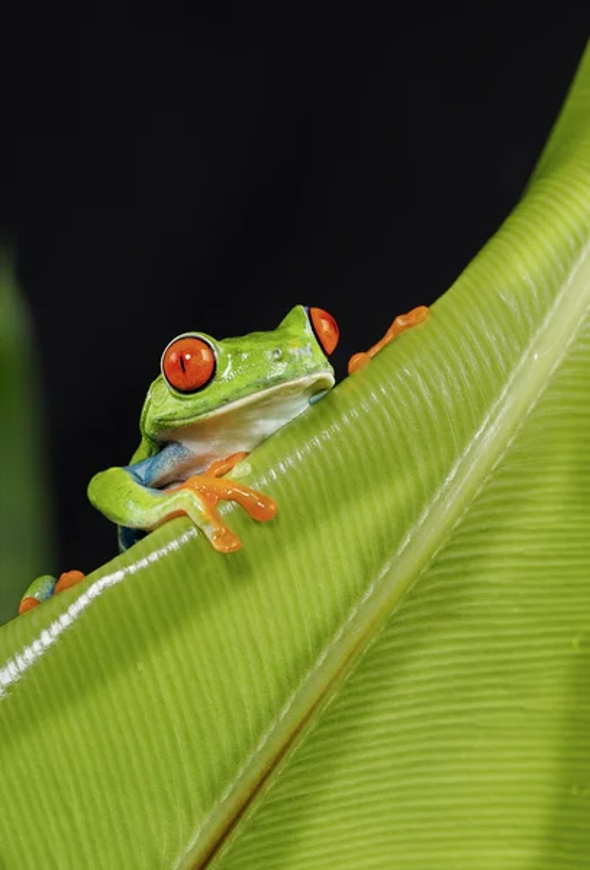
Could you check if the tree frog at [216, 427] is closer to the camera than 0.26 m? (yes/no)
yes
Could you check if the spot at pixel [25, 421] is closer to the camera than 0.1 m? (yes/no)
no
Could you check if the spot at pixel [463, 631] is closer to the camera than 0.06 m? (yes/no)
no
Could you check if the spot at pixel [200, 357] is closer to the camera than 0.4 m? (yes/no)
yes
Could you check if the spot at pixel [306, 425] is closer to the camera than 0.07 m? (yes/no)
no
